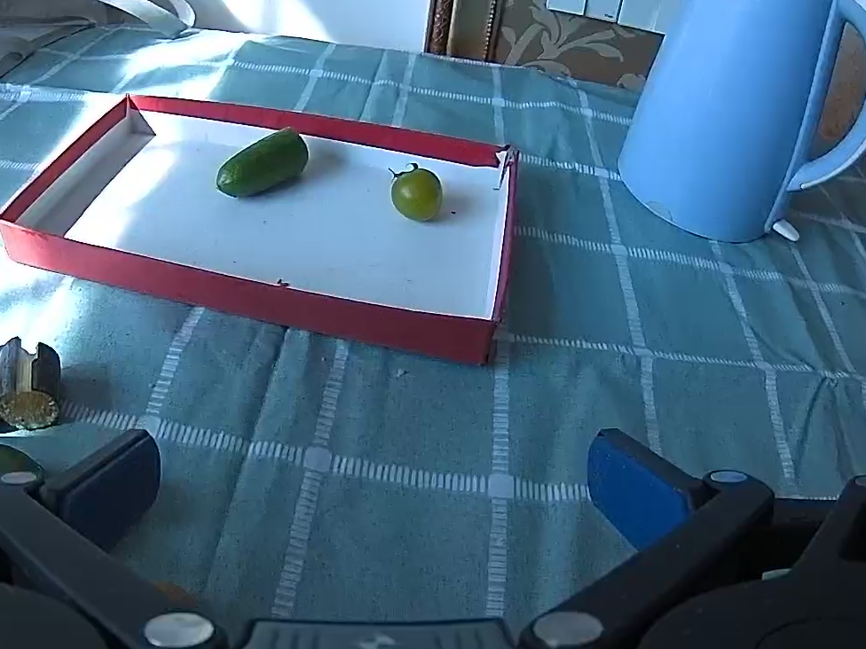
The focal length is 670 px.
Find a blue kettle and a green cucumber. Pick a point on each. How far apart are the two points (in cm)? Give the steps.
Blue kettle: pixel (737, 84), depth ≈ 42.1 cm
Green cucumber: pixel (274, 160), depth ≈ 45.3 cm
Gap in the image plane ≈ 34.1 cm
Depth gap = 45.3 − 42.1 = 3.2 cm
Total distance = √(gap in the image plane² + depth gap²) = √(34.1² + 3.2²) = 34.2 cm
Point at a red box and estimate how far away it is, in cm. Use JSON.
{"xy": [126, 208], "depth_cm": 44.2}
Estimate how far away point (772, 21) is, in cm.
37.8
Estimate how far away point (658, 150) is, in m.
0.488
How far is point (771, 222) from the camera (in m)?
0.479
